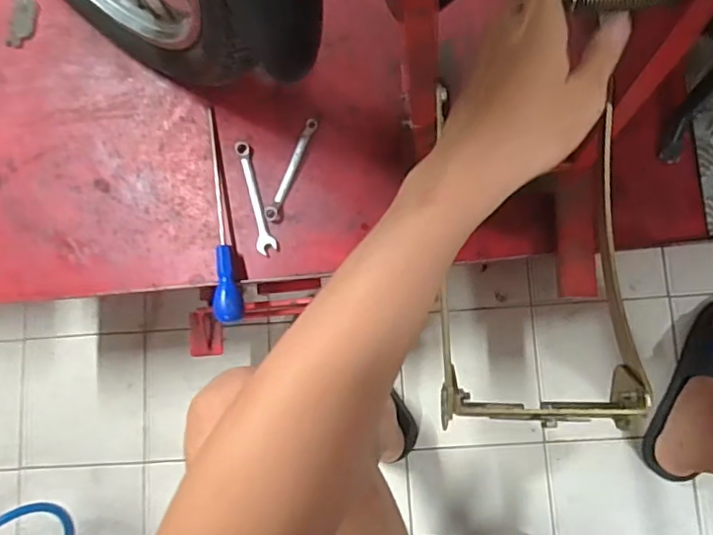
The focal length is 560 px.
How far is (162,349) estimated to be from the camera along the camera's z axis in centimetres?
88.1

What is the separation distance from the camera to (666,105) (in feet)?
2.21

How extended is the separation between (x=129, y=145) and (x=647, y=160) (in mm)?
639

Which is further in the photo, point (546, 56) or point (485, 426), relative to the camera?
point (485, 426)

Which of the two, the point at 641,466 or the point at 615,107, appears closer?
the point at 615,107

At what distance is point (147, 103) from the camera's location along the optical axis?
74.5cm

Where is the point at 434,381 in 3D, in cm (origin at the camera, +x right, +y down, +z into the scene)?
(11.6, 16.9, 82.1)

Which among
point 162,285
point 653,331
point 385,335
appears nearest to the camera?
point 385,335

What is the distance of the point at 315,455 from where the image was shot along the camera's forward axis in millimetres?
252

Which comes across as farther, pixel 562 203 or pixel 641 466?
pixel 641 466

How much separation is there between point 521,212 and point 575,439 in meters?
0.35

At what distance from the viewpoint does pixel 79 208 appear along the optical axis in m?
0.73

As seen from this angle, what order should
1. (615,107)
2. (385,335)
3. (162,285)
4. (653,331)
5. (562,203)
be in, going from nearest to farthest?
(385,335)
(615,107)
(562,203)
(162,285)
(653,331)

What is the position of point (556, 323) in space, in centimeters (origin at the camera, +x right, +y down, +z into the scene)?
(29.6, 8.3, 81.5)

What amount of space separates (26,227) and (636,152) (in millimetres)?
754

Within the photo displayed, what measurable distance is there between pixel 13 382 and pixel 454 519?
27.48 inches

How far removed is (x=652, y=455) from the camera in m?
0.76

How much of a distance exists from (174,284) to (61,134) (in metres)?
0.24

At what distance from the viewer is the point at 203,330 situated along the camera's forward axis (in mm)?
753

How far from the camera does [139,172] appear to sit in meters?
0.73

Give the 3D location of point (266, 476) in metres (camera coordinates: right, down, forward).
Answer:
(-0.040, 0.093, 0.247)

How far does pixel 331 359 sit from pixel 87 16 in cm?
68.4

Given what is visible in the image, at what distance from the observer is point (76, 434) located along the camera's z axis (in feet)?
2.82
